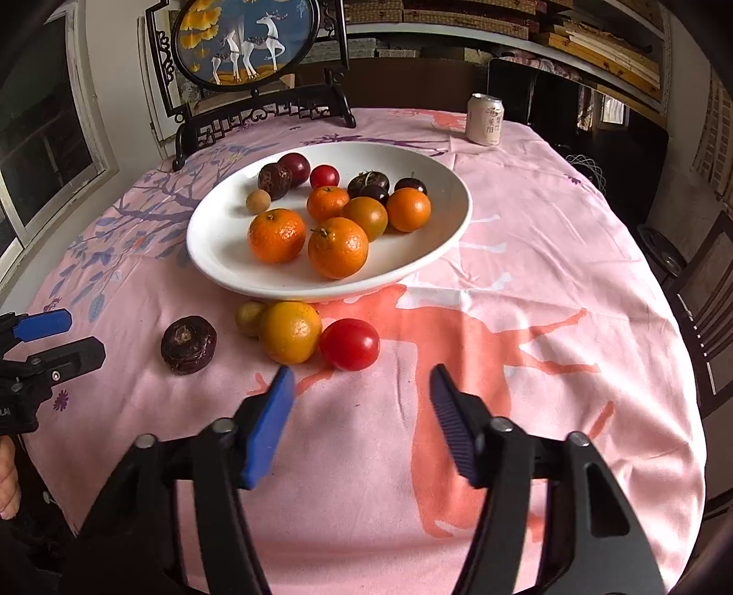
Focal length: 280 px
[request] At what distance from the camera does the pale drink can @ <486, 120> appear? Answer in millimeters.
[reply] 370
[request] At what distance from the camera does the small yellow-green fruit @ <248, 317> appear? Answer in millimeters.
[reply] 162
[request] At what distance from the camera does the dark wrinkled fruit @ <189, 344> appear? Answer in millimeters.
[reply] 153
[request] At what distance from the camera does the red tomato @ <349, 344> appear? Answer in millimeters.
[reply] 146
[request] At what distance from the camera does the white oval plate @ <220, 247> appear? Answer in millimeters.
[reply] 224
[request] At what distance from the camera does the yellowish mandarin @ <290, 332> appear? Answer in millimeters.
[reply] 146
